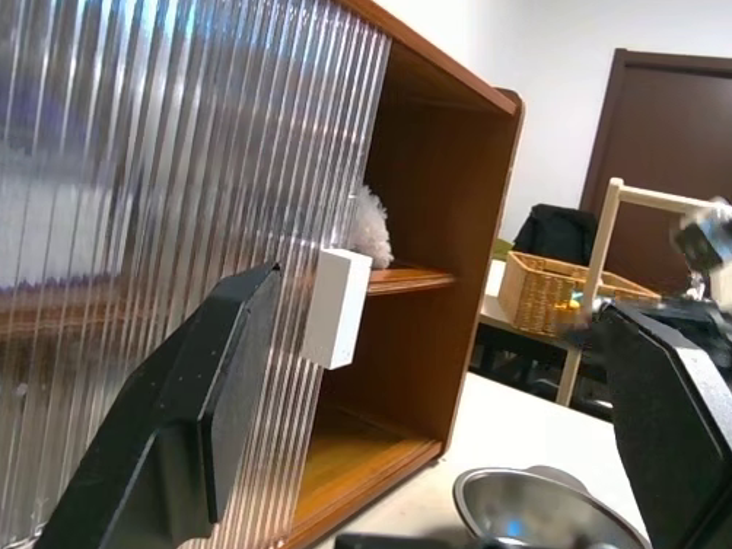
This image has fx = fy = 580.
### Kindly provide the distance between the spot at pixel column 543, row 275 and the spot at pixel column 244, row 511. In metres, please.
0.959 m.

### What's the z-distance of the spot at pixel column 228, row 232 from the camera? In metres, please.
0.240 m.

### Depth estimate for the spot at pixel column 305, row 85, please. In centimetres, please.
25.4 cm.

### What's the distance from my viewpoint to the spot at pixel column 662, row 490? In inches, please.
3.3 in.

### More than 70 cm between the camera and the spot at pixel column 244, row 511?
No.

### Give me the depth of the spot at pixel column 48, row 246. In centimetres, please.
18.5 cm.

